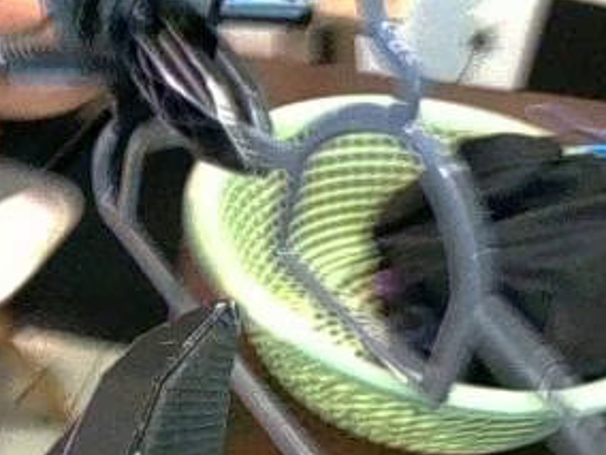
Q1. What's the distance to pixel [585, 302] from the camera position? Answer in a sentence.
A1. From the lens, pixel [585, 302] is about 0.452 m away.

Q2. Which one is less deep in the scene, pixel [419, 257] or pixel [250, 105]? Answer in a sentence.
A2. Of pixel [419, 257] and pixel [250, 105], the one in front from the camera's view is pixel [250, 105].

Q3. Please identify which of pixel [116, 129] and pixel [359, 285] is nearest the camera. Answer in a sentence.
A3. From the camera's viewpoint, the closer of pixel [116, 129] and pixel [359, 285] is pixel [116, 129].

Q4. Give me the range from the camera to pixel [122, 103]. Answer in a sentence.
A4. The estimated depth of pixel [122, 103] from the camera is 0.334 m.

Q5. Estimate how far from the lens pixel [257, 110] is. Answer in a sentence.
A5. From the lens, pixel [257, 110] is about 0.291 m away.

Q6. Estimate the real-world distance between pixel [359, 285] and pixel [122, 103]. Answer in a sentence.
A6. Pixel [359, 285] and pixel [122, 103] are 0.288 m apart.

